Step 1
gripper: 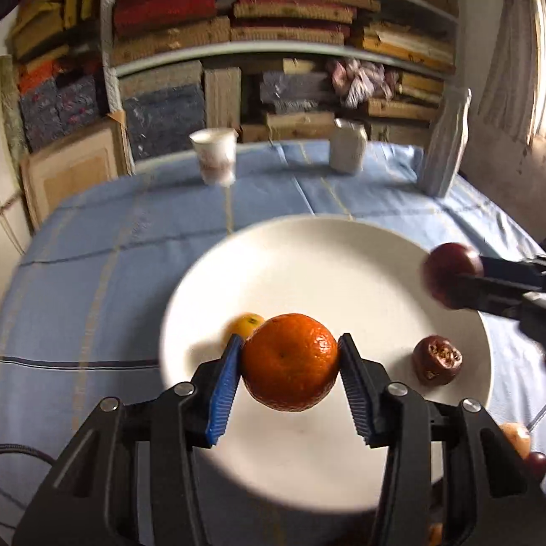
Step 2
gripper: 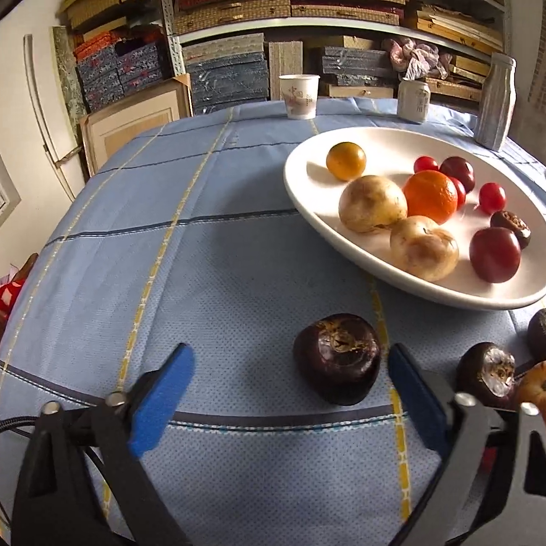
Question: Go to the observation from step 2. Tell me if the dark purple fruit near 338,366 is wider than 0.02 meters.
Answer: Yep.

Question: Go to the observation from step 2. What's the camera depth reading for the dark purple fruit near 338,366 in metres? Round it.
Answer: Close to 0.10 meters.

